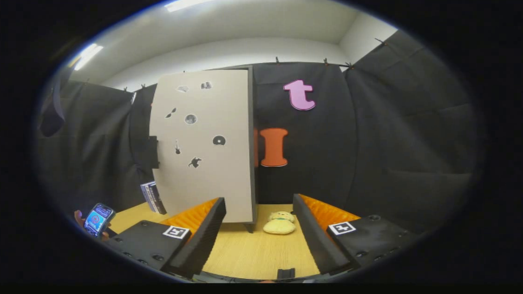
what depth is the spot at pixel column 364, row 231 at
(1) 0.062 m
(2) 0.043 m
1
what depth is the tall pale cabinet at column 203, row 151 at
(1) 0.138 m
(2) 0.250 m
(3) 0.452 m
3
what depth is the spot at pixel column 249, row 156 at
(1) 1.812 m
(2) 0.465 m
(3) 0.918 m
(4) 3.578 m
2
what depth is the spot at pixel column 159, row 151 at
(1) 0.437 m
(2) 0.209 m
1
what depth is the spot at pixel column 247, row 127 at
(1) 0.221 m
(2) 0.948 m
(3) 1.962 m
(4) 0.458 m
4
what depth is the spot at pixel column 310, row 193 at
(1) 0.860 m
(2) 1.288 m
1
